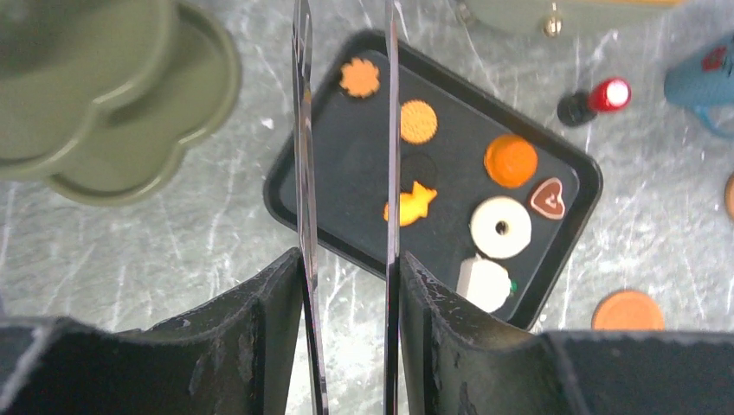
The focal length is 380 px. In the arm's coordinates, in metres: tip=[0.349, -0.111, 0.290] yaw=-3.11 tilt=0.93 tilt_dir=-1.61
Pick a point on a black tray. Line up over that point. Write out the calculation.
Black tray: at (475, 117)
Spot straight below the gripper: (340, 234)
Error right in the picture ~ 0.159 m
Error up in the picture ~ 0.141 m
Picture right, in the arm's axes = (cos(yaw), sin(yaw)) = (cos(-3.11), sin(-3.11)) = (-1.000, -0.032)
Picture up, in the arm's axes = (-sin(yaw), cos(yaw)) = (0.032, -1.000)
Move = error right * picture right + error up * picture up = 0.159 * (-1.000, -0.032) + 0.141 * (0.032, -1.000) = (-0.154, -0.146) m
New position = tip + move = (0.349, -0.111) + (-0.154, -0.146) = (0.195, -0.257) m
Length of the move = sqrt((-0.154)**2 + (-0.146)**2) = 0.212 m
Lined up before the move (within 0.02 m)? 0.212 >= 0.02, so no
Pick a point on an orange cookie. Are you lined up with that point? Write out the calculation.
Orange cookie: at (360, 73)
Spot straight below the gripper: (340, 234)
Error right in the picture ~ 0.020 m
Error up in the picture ~ 0.181 m
Picture right, in the arm's axes = (cos(yaw), sin(yaw)) = (cos(-3.11), sin(-3.11)) = (-1.000, -0.032)
Picture up, in the arm's axes = (-sin(yaw), cos(yaw)) = (0.032, -1.000)
Move = error right * picture right + error up * picture up = 0.020 * (-1.000, -0.032) + 0.181 * (0.032, -1.000) = (-0.014, -0.182) m
New position = tip + move = (0.349, -0.111) + (-0.014, -0.182) = (0.335, -0.293) m
Length of the move = sqrt((-0.014)**2 + (-0.182)**2) = 0.183 m
Lined up (within 0.02 m)? 0.183 >= 0.02, so no
